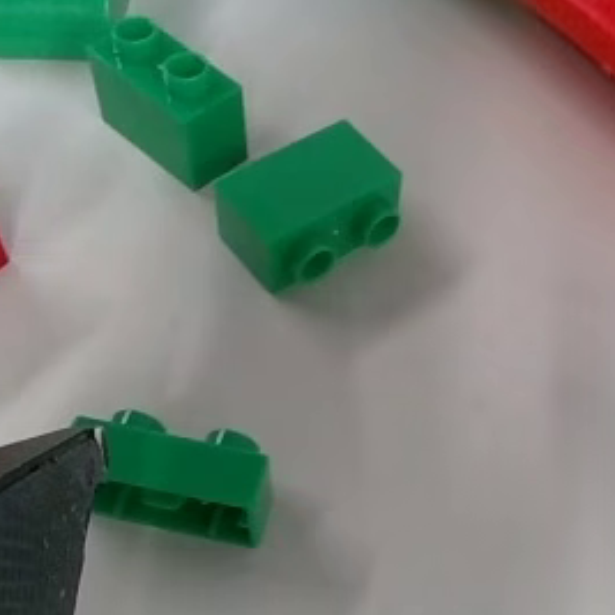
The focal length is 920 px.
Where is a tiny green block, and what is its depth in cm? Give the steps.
Pixel: (180, 482)
Opposite edges: (159, 528), (178, 433)
Size in pixels = sqrt((178 - 159)**2 + (528 - 433)**2) = 97 px
Actual size ~ 1.6 cm
Distance = focal length * actual size / size in pixels = 920 * 1.6 / 97 = 15.2 cm
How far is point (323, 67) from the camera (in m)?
0.221
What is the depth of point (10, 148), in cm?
20.4
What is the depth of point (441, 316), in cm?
18.3
